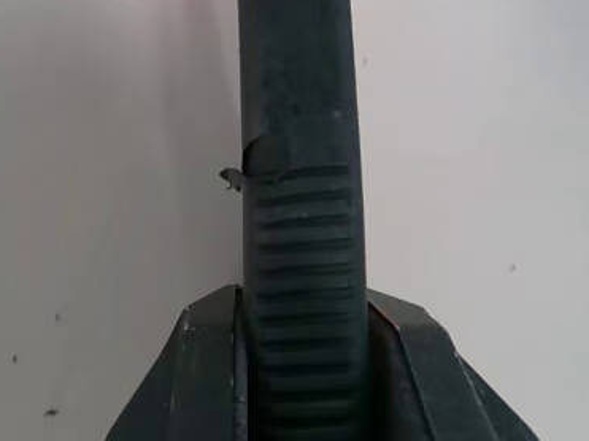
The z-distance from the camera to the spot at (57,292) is 10.1 cm.
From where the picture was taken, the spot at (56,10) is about 11.4 cm away.
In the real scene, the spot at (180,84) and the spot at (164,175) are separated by 1.8 cm, point to point.
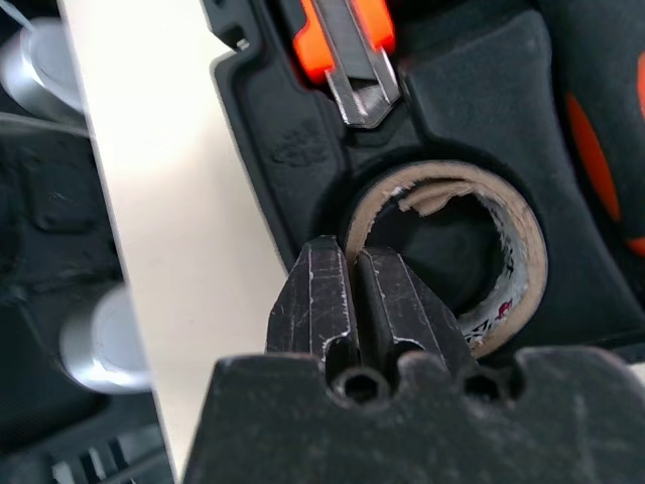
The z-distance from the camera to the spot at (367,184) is 10.8 cm.
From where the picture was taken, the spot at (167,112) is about 15.3 cm away.
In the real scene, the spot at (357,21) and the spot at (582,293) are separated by 9.2 cm, point to point.
